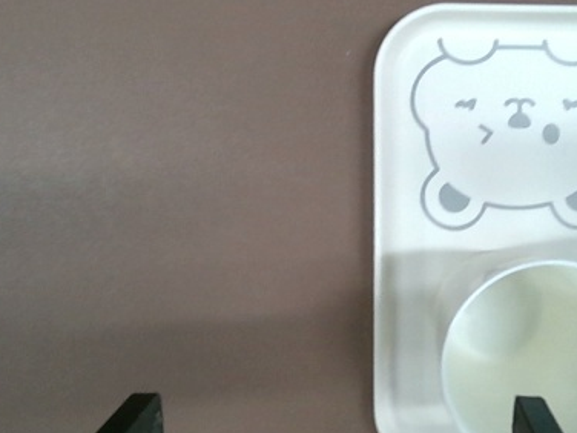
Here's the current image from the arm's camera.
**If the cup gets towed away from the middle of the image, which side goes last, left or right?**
Left.

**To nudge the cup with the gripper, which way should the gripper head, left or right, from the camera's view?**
Right.

